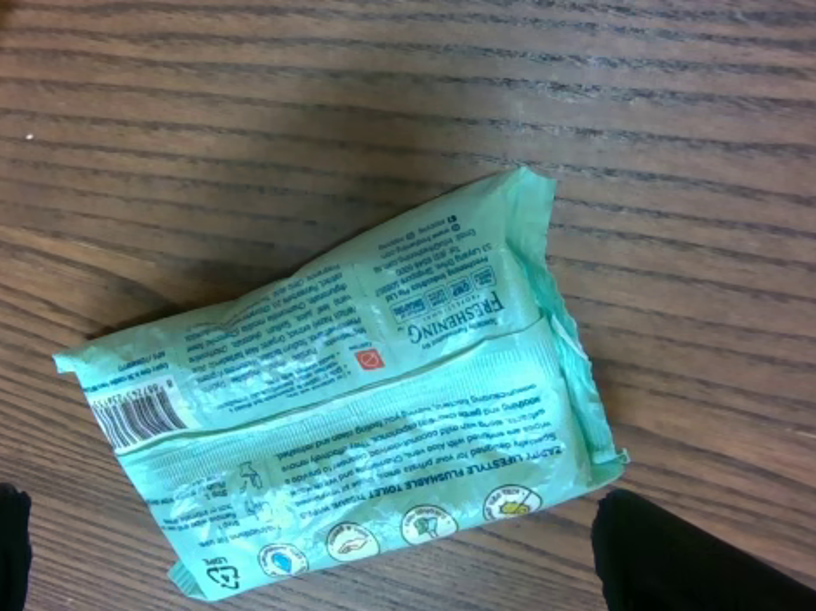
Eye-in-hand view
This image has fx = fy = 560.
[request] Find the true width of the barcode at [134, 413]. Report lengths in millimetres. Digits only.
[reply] 13
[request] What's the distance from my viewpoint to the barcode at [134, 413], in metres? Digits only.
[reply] 0.135
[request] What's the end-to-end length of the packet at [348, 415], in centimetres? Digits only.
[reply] 11.0
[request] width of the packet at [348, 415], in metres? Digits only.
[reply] 0.068
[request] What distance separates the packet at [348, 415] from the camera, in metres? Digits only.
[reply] 0.126
